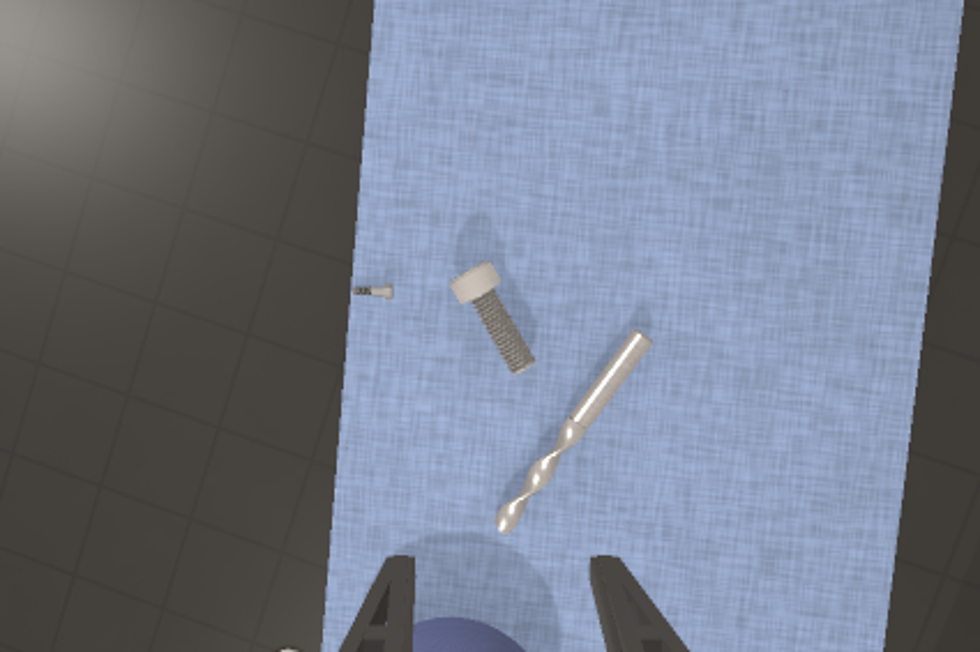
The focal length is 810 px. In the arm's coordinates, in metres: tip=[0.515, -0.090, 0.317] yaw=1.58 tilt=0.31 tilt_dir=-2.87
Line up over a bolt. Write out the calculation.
Bolt: at (494, 314)
Spot straight below the gripper: (507, 332)
Error right in the image ≈ -0.006 m
Error up in the image ≈ 0.009 m
Image right, in the arm's axes = (cos(yaw), sin(yaw)) = (cos(1.58), sin(1.58)) = (-0.009, 1.000)
Image up, in the arm's axes = (-sin(yaw), cos(yaw)) = (-1.000, -0.009)
Move = error right × image right + error up × image up = -0.006 × (-0.009, 1.000) + 0.009 × (-1.000, -0.009) = (-0.009, -0.006) m
New position = tip + move = (0.515, -0.090) + (-0.009, -0.006) = (0.506, -0.096) m
Distance to move = √((-0.009)² + (-0.006)²) = 0.011 m
Lined up to begin with (within 0.02 m)? 0.011 < 0.02, so yes
